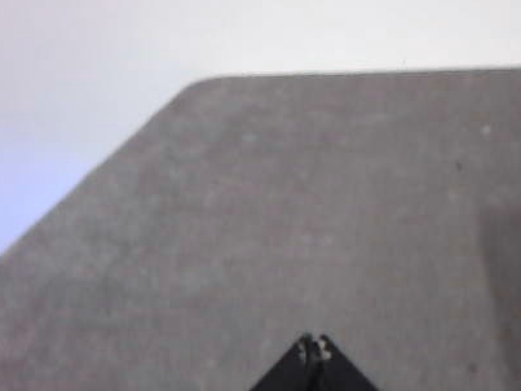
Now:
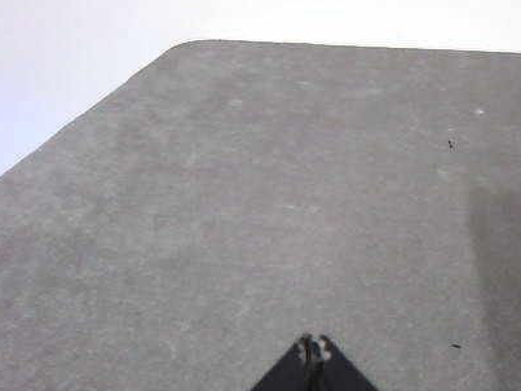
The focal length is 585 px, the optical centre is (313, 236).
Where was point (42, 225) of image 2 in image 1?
[72, 273]
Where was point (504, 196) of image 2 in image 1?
[514, 214]
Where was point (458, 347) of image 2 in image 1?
[474, 368]
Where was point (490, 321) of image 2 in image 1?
[505, 341]
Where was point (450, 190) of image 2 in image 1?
[460, 212]
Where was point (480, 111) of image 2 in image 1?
[487, 130]
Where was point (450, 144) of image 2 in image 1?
[459, 165]
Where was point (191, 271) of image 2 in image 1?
[215, 308]
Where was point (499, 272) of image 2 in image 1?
[512, 291]
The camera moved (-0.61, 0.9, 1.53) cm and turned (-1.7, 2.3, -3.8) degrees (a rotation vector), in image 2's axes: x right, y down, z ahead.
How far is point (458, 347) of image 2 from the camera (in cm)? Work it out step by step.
Match in image 1: (474, 368)
Lens distortion: small
With the camera's turn undone = (474, 368) rotated by (1.7, -2.3, 3.8) degrees = (440, 358)
Shift in x = 440 - 458 = -18 px
Pixels from centre = 440 - 313 = 127 px
Depth = (focal length * move right - pixels from centre * move ahead) / shift = (585 * (-0.61) - 127 * 1.53) / (-18) = (-356.85 - 194.31) / (-18) = -551.16 / (-18) = 30.6 cm
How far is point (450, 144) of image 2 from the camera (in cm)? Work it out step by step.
Match in image 1: (459, 165)
Lens distortion: small
With the camera's turn undone = (459, 165) rotated by (1.7, -2.3, 3.8) degrees = (440, 157)
Shift in y = 157 - 144 = 13 px
Pixels from centre = 157 - 236 = -79 px
Depth = (focal length * move down - pixels from centre * move ahead) / shift = (585 * 0.9 - (-79) * 1.53) / 13 = (526.5 - (-120.87)) / 13 = 647.37 / 13 = 49.8 cm
